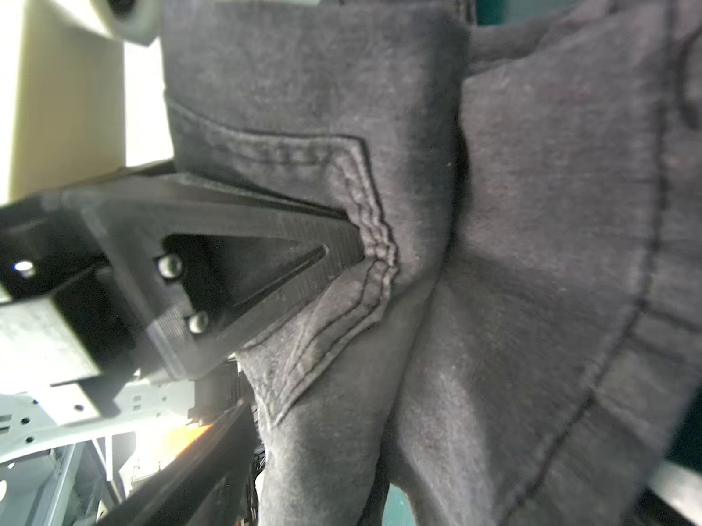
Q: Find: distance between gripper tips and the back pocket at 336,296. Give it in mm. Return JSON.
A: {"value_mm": 43}
